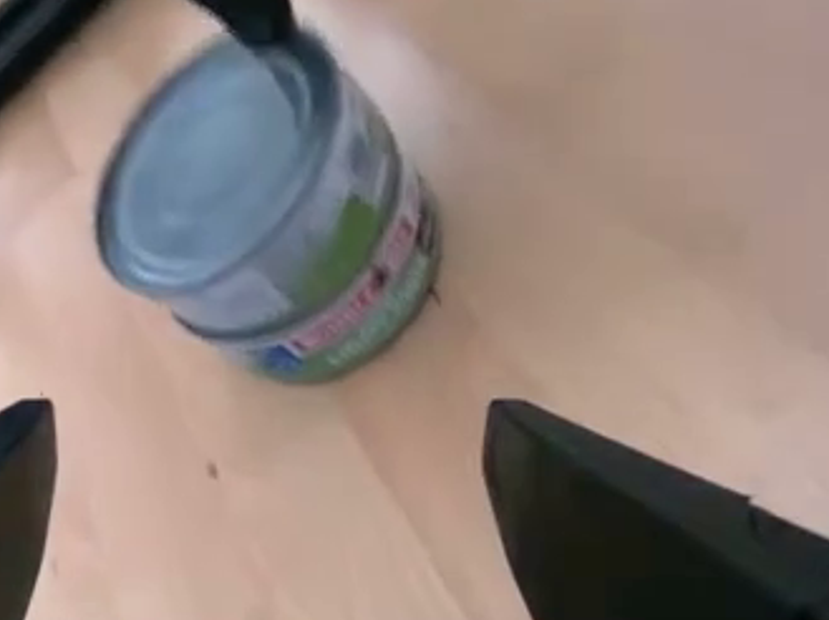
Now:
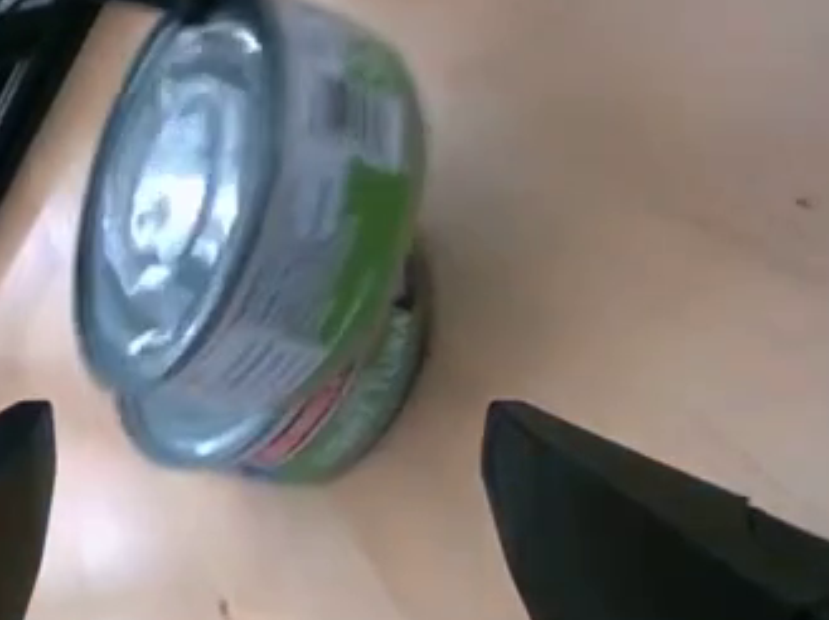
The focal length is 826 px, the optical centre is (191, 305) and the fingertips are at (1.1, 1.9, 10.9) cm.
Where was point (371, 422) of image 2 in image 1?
[387, 336]
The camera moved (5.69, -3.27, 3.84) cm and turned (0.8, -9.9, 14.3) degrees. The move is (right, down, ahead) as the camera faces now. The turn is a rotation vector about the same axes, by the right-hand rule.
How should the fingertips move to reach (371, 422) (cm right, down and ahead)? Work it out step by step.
Match in image 1: (387, 336)
Lens distortion: small
Corrected for the turn = (387, 336) rotated by (-0.8, 9.9, -14.3) degrees = (548, 279)
Shift in x = 548 - 371 = 177 px
Pixels from centre = 548 - 191 = 357 px
Depth = (focal length * move right - pixels from centre * move ahead) / shift = (826 * 5.69 - 357 * 3.84) / 177 = (4699.94 - 1370.88) / 177 = 3329.06 / 177 = 18.8 cm
Right of the camera = (x - centre x) * depth / focal length = (371 - 191) * 18.8 / 826 = 4.1 cm
Down from the camera = (y - centre y) * depth / focal length = (422 - 305) * 18.8 / 826 = 2.7 cm
Offset = (right, down, depth) - fingertips = (4.1, 2.7, 18.8) - (1.1, 1.9, 10.9) = (3.0, 0.8, 7.9) cm
Between the fingers? no
